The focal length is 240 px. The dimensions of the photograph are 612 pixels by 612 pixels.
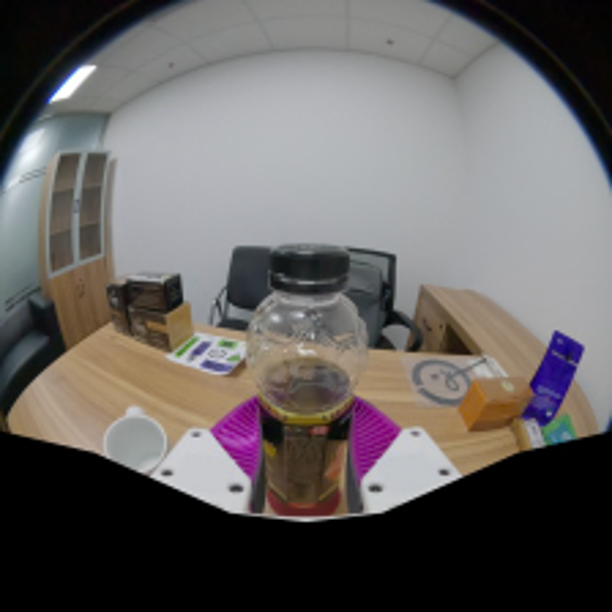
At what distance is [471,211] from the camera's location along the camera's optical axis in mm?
1289

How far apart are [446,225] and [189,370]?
65.29 inches

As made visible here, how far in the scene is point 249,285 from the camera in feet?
4.678

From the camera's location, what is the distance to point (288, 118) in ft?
4.168

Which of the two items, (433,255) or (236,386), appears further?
(433,255)

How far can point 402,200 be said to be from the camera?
4.486 feet

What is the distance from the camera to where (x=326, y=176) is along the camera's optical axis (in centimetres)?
138.8

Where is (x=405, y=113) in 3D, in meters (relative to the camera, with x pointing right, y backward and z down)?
(0.689, -1.136, -1.342)

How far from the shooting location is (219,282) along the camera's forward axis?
1730 millimetres

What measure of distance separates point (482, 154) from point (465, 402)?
62.92 inches

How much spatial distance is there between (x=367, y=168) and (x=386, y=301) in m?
0.885

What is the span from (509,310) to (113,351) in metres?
1.640

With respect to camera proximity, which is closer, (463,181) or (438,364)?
(438,364)

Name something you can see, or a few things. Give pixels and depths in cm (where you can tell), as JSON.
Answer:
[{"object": "wooden cabinet", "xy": [83, 241]}, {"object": "white cup", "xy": [132, 435], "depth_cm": 19.9}, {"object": "clear plastic bottle", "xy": [307, 370]}, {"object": "dark box", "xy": [148, 296], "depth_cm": 44.6}, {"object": "cardboard box", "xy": [493, 400], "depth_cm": 27.6}, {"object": "purple carton", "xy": [555, 378]}]

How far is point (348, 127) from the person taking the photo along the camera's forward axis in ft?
4.091

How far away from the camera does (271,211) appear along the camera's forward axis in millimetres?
1510

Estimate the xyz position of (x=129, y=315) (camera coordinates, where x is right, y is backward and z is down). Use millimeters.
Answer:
(-449, -478, 28)

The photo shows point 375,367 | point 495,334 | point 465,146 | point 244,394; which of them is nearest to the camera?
point 244,394
